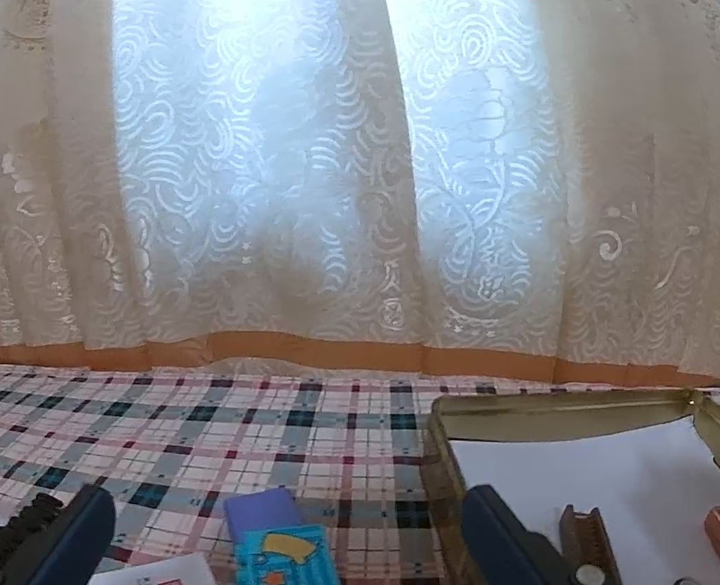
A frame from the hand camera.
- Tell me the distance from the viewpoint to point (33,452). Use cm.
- 23.6 cm
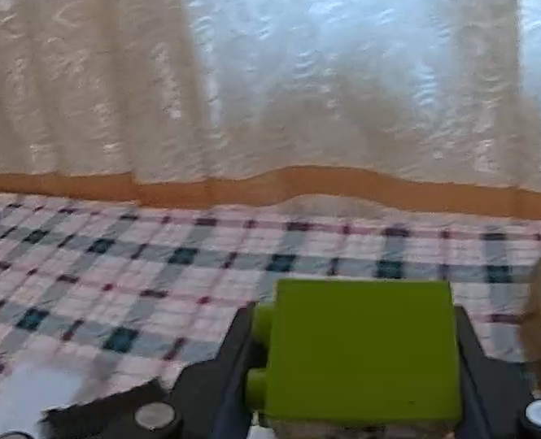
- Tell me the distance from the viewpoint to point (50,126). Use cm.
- 48.9 cm
